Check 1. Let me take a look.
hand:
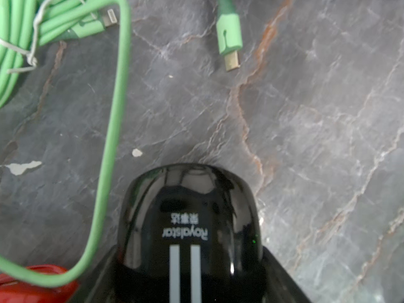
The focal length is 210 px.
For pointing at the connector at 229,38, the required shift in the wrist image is up.
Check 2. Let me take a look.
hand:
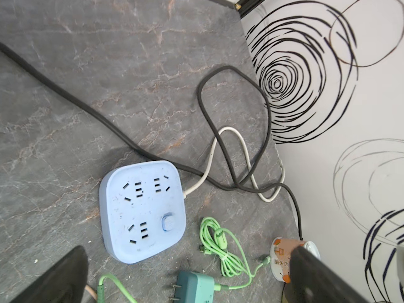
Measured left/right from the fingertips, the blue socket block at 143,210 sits 2 inches left.
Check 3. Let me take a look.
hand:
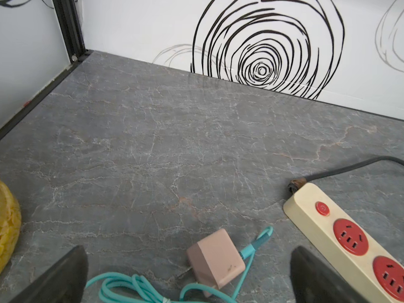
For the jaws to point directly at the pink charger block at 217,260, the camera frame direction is down.
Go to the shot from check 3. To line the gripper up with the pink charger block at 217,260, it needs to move 1 inch right.
